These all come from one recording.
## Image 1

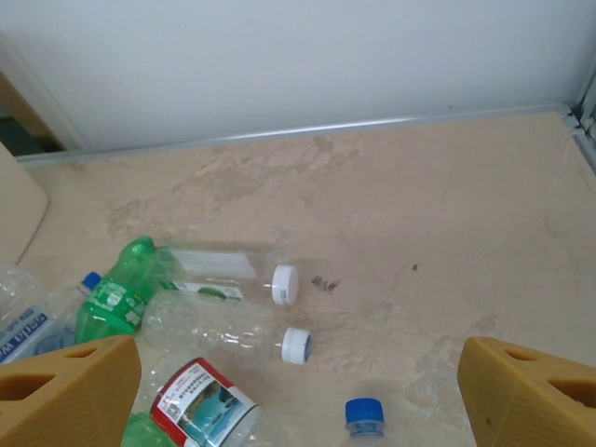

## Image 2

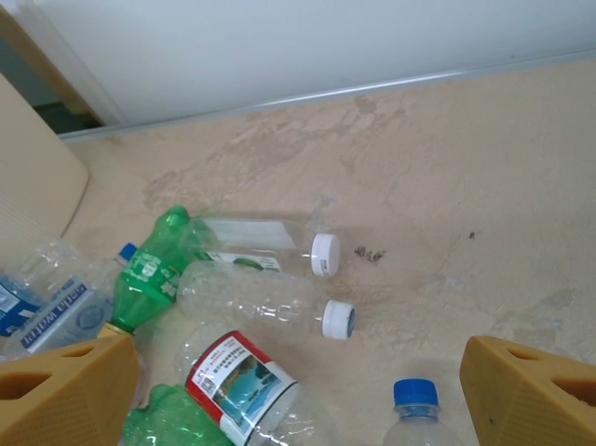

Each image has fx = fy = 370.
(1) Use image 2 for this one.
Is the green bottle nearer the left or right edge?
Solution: left
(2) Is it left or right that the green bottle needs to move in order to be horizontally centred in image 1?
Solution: right
